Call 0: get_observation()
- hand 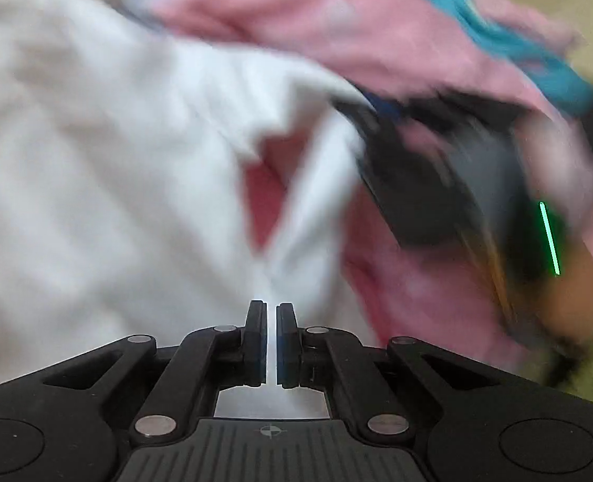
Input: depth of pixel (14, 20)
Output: Pixel (14, 20) lies at roughly 20.4 cm from the camera.
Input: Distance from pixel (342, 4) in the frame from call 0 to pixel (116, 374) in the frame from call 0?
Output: The direct distance between pixel (116, 374) in the frame from call 0 and pixel (342, 4) in the frame from call 0 works out to 33.8 cm.
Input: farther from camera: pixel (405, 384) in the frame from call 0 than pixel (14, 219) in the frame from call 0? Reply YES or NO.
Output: NO
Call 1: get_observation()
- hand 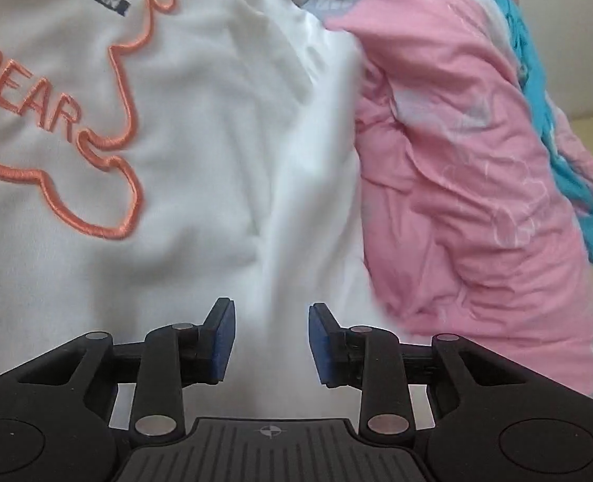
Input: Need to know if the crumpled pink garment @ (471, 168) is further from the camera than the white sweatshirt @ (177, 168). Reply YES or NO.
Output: YES
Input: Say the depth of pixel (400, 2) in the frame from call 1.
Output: Pixel (400, 2) in the frame from call 1 lies at roughly 32.8 cm from the camera.
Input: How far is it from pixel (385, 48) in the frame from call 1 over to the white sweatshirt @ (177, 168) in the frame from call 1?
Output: Measured in 3D, the distance from pixel (385, 48) in the frame from call 1 to the white sweatshirt @ (177, 168) in the frame from call 1 is 27.0 cm.
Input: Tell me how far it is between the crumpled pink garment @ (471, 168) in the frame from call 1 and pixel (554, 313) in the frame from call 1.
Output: As the crow flies, the crumpled pink garment @ (471, 168) in the frame from call 1 to pixel (554, 313) in the frame from call 1 is 17.7 cm.
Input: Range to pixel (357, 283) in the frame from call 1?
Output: The z-distance from the camera to pixel (357, 283) in the frame from call 1 is 29.0 cm.
